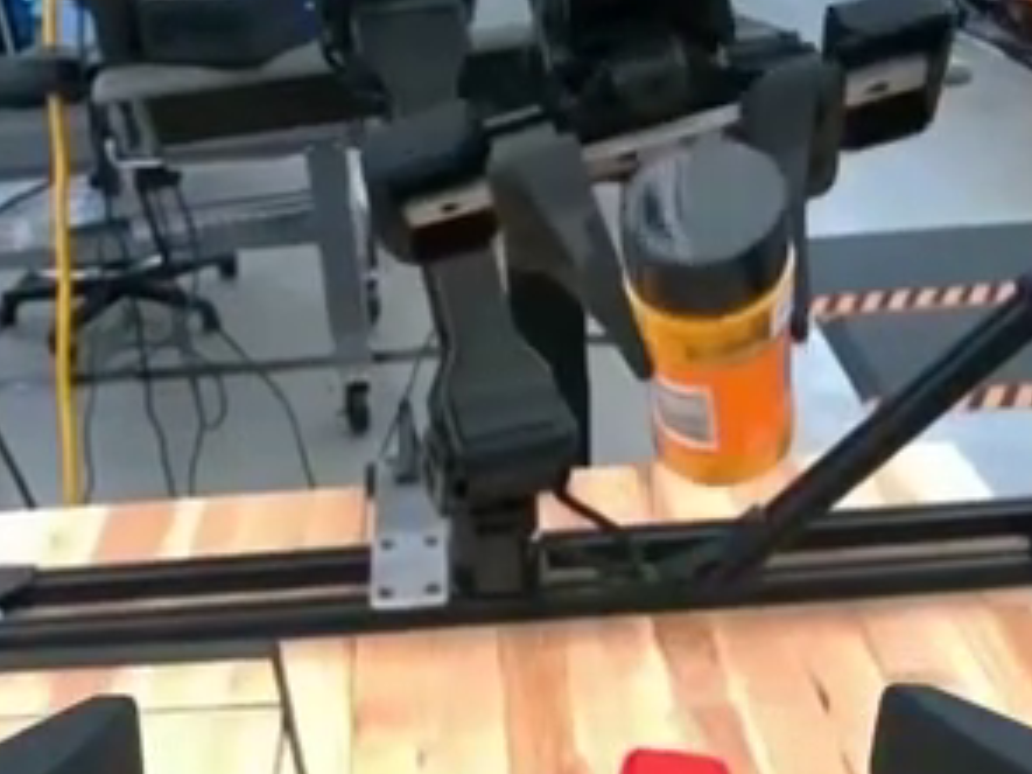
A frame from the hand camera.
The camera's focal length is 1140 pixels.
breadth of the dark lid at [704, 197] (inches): 1.6
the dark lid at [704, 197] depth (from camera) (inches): 12.0
